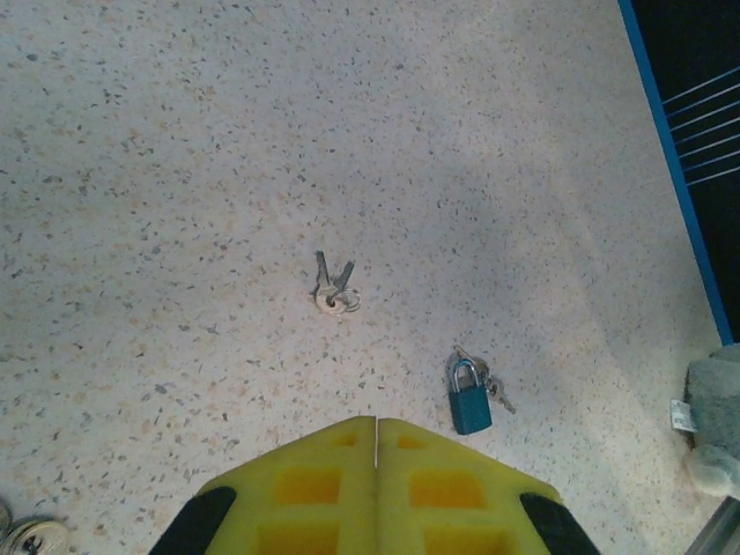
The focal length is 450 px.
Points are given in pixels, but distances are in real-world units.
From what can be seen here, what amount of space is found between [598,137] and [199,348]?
42.3cm

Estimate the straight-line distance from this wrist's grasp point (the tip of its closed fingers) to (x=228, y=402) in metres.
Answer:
0.123

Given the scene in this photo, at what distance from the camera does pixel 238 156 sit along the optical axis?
0.728 ft

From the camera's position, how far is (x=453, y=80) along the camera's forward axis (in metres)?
0.330

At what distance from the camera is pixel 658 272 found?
1.500 ft

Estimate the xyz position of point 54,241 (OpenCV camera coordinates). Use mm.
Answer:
(-121, -14, 172)

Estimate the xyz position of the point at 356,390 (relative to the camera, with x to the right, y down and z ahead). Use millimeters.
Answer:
(-7, 59, 233)

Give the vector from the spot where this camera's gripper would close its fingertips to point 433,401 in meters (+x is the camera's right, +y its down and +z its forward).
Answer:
(0.035, 0.038, 0.167)

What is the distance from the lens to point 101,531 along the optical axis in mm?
162

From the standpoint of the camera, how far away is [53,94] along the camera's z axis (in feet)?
0.595

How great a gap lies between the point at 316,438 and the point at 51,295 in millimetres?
143

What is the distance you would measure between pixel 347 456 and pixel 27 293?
0.504 ft

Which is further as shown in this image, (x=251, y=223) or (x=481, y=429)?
(x=481, y=429)

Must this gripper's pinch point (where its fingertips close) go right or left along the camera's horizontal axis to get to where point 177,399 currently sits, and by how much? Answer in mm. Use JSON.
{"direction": "left", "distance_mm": 81}

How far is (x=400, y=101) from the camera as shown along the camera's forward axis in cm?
29.4

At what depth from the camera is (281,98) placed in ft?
0.796

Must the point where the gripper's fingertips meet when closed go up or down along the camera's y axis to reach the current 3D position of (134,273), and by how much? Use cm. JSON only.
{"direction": "up", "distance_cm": 3.6}

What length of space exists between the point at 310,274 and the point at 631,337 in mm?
319

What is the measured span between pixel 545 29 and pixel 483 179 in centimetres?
21.0

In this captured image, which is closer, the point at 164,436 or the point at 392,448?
the point at 392,448

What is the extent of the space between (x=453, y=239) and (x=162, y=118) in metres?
0.182

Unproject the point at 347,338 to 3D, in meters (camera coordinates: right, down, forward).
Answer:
(-0.012, 0.032, 0.236)

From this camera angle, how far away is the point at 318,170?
9.72 inches

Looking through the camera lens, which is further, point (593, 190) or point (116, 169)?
point (593, 190)

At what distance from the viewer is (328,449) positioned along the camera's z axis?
0.250 feet

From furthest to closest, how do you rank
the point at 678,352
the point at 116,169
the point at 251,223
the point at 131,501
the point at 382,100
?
the point at 678,352 > the point at 382,100 > the point at 251,223 > the point at 116,169 > the point at 131,501

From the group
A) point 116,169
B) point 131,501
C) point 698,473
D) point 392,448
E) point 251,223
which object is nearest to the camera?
point 392,448
